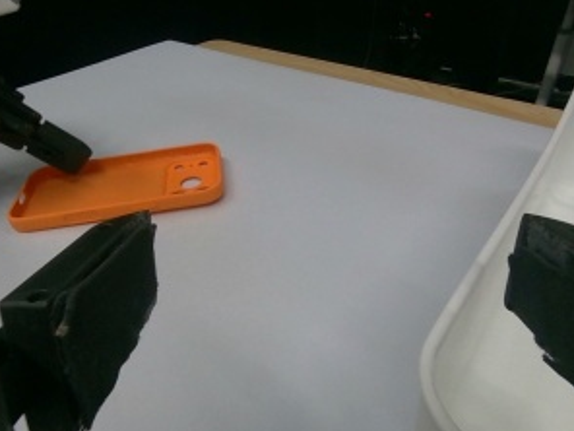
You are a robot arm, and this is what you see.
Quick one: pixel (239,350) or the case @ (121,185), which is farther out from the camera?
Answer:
case @ (121,185)
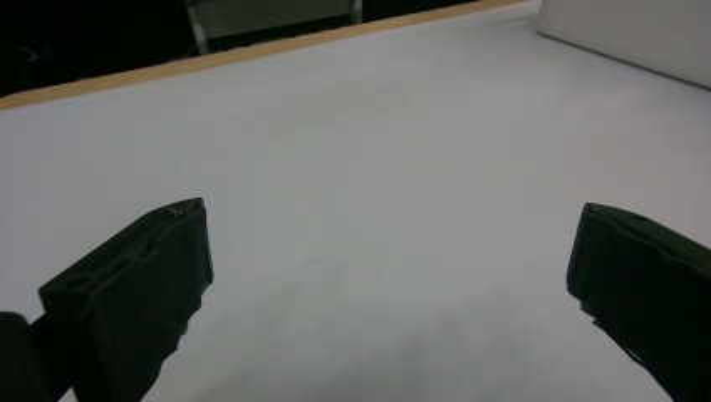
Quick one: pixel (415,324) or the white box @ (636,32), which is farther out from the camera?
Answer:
white box @ (636,32)
